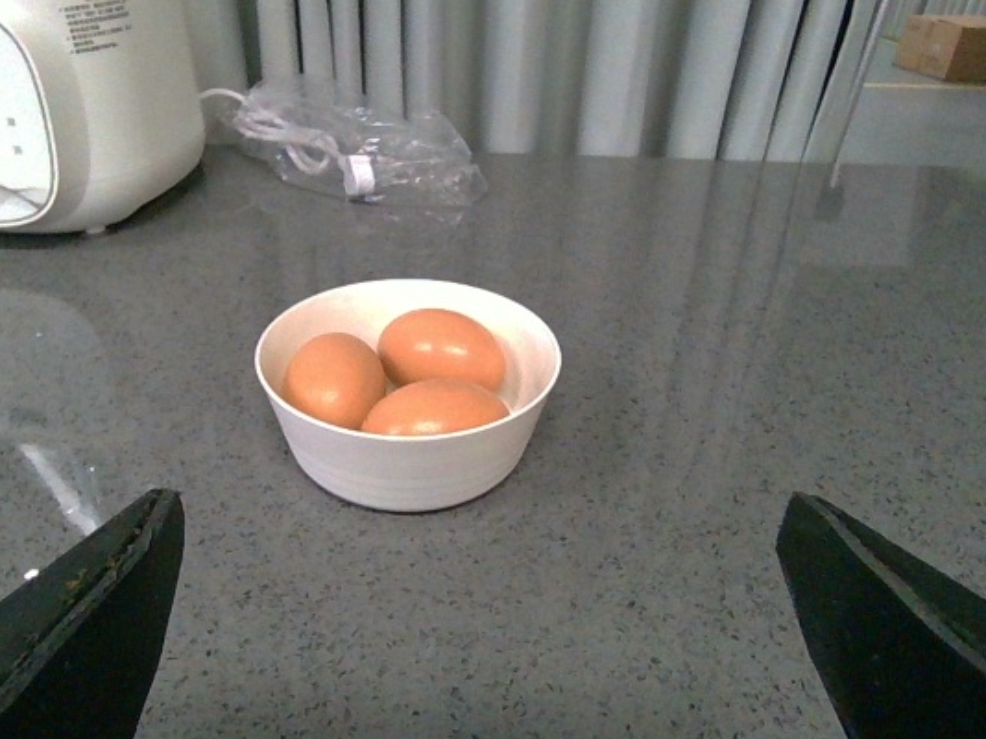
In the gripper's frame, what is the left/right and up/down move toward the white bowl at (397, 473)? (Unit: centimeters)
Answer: Left 1.2 cm, down 9.7 cm.
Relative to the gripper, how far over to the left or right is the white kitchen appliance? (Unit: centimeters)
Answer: Left 24.3 cm.
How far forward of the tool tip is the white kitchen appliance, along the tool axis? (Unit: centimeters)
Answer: 36.7 cm.
